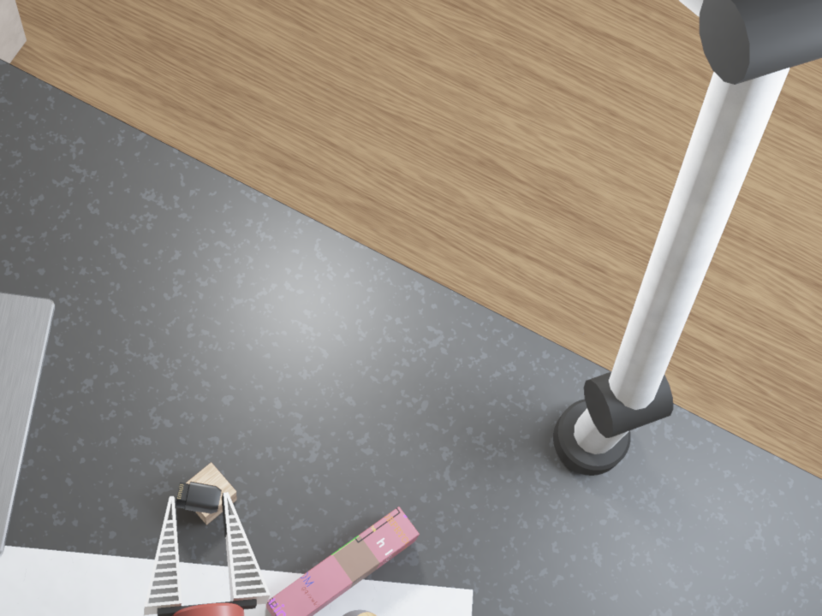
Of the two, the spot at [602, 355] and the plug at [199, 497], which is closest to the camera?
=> the plug at [199, 497]
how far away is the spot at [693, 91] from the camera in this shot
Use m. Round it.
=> 2.8 m
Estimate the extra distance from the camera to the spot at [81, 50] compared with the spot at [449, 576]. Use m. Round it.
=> 1.1 m
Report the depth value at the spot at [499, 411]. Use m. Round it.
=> 1.6 m
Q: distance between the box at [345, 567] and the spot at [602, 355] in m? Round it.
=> 1.2 m
